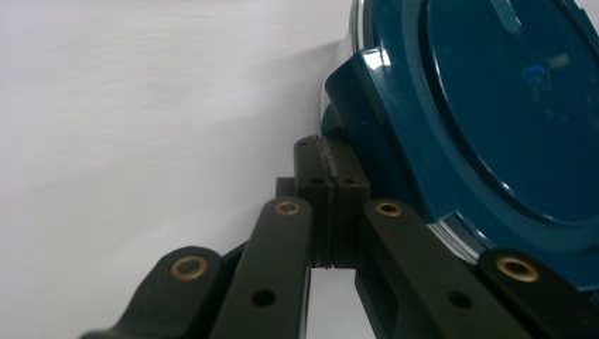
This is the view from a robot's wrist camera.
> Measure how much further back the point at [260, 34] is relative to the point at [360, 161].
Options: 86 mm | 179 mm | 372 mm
86 mm
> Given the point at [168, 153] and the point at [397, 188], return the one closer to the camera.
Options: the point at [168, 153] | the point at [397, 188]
the point at [397, 188]
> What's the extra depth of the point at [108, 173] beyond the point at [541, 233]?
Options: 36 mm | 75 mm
36 mm
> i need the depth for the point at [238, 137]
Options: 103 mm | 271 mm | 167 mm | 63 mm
167 mm
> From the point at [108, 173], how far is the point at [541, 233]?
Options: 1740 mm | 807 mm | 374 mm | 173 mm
173 mm
